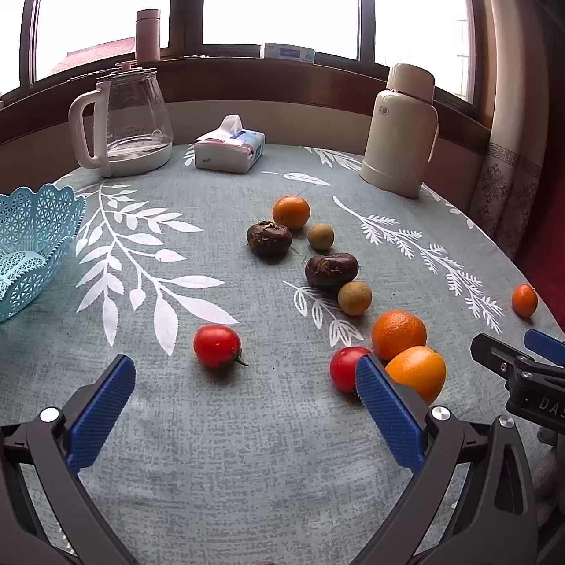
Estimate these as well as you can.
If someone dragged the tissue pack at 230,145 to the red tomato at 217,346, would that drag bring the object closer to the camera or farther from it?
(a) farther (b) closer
b
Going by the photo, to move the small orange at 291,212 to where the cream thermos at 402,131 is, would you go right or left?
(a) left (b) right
b
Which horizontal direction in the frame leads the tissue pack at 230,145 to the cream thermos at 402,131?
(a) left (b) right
b
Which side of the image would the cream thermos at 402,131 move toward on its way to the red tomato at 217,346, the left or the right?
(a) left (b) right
a
